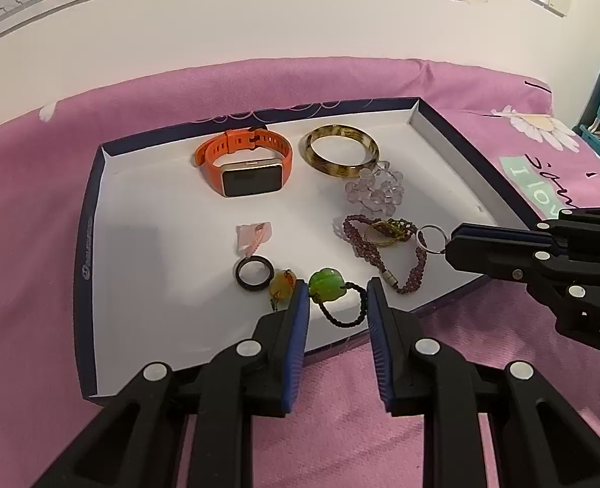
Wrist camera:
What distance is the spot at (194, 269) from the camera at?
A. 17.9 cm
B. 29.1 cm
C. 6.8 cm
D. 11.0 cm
A
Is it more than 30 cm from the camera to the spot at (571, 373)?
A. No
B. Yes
A
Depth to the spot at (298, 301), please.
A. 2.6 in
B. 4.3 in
B
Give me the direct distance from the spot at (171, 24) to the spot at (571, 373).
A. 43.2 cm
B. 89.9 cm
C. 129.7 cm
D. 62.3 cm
A
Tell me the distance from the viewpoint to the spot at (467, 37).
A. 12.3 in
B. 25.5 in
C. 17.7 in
A
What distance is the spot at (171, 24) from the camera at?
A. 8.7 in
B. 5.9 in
A
